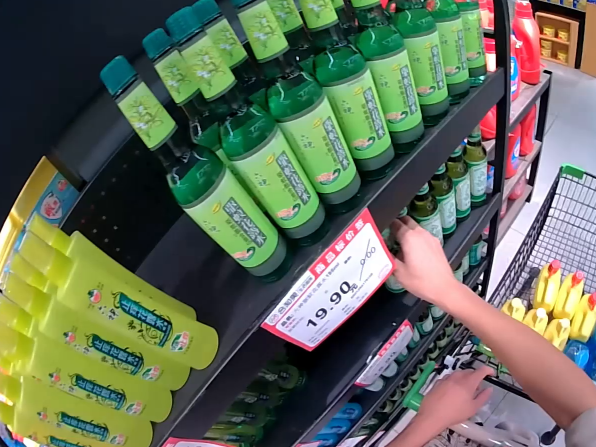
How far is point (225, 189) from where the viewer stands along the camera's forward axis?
0.755 ft

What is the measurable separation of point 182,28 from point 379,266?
0.291 m

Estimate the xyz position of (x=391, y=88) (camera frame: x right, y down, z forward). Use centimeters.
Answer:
(8.5, -13.4, 27.1)

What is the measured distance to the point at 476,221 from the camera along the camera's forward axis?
54.0cm

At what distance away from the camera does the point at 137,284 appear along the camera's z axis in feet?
0.860

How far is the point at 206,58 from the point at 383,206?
0.208m

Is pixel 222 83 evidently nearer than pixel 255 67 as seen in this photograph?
Yes

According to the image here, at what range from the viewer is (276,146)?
0.235 metres

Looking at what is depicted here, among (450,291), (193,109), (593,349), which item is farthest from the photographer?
(593,349)

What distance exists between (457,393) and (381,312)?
0.746 feet

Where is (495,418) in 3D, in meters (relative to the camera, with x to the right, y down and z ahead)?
(0.777, 0.836, 0.895)

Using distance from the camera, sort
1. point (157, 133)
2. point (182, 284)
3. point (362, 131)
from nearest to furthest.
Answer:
point (157, 133)
point (362, 131)
point (182, 284)

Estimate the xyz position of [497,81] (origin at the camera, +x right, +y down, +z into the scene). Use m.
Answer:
(0.268, -0.212, 0.337)

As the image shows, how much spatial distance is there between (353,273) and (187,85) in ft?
0.775

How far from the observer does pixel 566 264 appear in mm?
763

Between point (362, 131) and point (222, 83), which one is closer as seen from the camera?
point (222, 83)

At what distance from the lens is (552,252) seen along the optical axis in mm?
814

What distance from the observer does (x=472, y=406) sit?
336 mm

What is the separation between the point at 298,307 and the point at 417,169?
18.5 centimetres

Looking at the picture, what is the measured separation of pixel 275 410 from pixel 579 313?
0.820 meters

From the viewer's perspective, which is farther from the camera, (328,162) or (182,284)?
(182,284)

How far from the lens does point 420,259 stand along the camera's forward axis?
0.339 m

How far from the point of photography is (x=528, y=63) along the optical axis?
75.6cm
